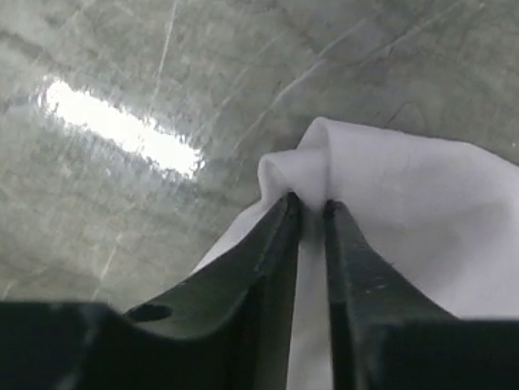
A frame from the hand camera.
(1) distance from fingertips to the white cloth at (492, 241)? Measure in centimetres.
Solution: Close to 5 centimetres.
